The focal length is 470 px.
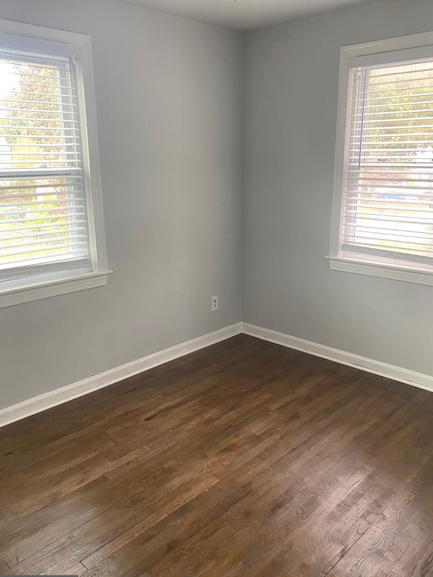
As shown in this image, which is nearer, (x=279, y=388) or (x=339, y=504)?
(x=339, y=504)

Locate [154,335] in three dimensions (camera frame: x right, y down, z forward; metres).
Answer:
(-0.48, 0.36, 3.70)

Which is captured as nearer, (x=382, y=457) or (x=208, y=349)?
(x=382, y=457)

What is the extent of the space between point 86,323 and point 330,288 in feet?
6.12

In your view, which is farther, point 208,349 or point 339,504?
point 208,349

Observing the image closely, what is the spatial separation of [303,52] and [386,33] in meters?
0.64

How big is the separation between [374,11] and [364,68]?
34cm

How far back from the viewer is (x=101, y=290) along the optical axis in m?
3.27

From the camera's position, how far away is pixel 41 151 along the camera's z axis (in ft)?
9.37

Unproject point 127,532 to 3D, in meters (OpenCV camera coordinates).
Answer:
(-0.38, 1.05, 2.05)

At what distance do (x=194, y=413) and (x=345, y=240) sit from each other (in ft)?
5.61

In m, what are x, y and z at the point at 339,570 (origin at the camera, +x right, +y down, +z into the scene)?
(0.48, 1.10, 1.86)

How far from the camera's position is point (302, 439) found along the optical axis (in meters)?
2.73

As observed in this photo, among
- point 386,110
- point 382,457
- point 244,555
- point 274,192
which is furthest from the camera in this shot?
point 274,192

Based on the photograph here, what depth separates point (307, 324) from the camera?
12.9 feet

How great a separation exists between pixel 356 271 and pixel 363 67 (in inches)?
55.7

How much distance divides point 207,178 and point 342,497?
2533 mm

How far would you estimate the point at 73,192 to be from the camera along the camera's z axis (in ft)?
10.0

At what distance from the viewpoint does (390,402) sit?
10.2ft

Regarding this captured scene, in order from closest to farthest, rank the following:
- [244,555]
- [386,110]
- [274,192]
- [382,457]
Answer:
[244,555] → [382,457] → [386,110] → [274,192]

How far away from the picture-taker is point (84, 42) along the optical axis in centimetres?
289

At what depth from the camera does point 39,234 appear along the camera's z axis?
2.93m

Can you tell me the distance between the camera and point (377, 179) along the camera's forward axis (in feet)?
10.8
